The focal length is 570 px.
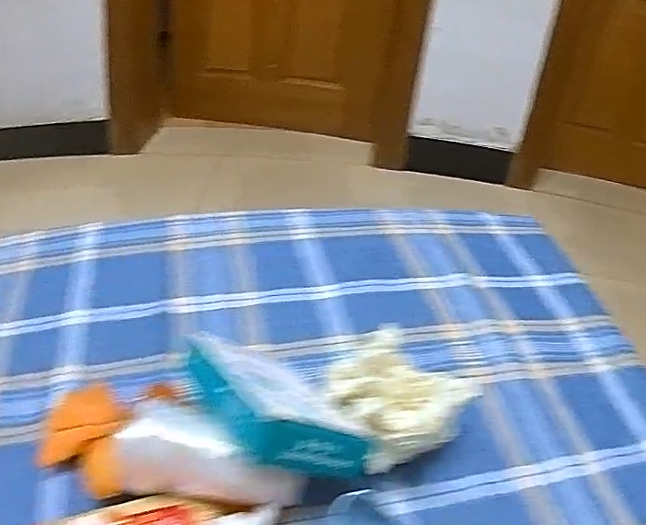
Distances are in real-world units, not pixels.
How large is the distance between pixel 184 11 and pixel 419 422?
6.661ft

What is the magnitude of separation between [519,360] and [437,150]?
1.582 meters

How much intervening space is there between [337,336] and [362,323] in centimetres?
1.9

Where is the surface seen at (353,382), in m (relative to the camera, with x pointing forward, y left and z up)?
(0.233, -0.013, -0.050)

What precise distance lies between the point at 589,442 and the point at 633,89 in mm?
2008

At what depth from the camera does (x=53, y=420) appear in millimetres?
238

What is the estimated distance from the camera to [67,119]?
180.3 cm

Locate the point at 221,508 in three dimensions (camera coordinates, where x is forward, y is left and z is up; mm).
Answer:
(203, 41, -93)

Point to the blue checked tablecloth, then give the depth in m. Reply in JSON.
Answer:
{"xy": [493, 361], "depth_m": 0.305}

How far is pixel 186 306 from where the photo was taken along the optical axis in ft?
1.085

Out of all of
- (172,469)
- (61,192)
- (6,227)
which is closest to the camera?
(172,469)

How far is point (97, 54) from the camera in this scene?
5.498ft

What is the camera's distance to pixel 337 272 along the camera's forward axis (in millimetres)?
367

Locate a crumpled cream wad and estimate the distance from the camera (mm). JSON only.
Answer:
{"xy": [402, 393], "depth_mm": 234}

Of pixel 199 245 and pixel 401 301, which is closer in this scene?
pixel 401 301

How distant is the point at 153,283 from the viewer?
34.8cm

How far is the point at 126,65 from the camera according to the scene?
1700 millimetres

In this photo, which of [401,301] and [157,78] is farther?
[157,78]

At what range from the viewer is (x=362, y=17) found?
178.4 cm
